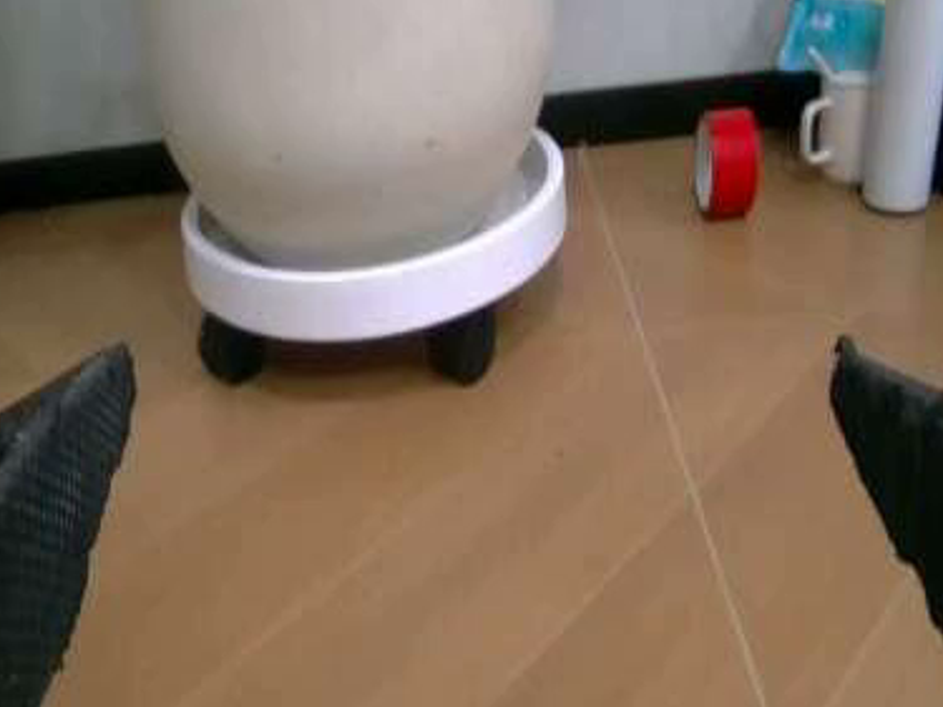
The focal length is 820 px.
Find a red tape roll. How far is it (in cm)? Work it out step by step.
Position in the image: (727, 162)
Edges: (695, 164), (760, 164)
Size in pixels = 760 − 695 = 65 px
True size ≈ 6.9 cm
Depth = focal length × true size / size in pixels = 820 × 6.9 / 65 = 87.0 cm
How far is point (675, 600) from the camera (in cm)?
54.5
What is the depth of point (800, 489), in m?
0.606
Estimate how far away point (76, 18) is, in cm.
116.4
